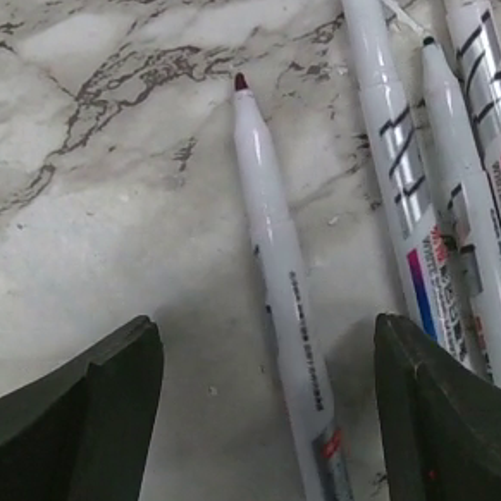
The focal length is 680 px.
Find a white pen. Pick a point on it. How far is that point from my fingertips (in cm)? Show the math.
Where the fingertips would meet: pixel (266, 330), depth ~ 14.9 cm
White pen: pixel (305, 384), depth ~ 15.4 cm
Ahead = object depth - fingertip depth = 15.4 - 14.9 = 0.5 cm
Right of the fingertips ~ 0.9 cm
Down from the fingertips ~ 1.3 cm
Straight-line distance = sqrt(ahead**2 + right**2 + down**2) = sqrt(0.5**2 + 0.9**2 + 1.3**2) = 1.7 cm
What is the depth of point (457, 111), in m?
0.145
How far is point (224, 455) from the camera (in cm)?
15.5
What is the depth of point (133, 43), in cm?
14.8
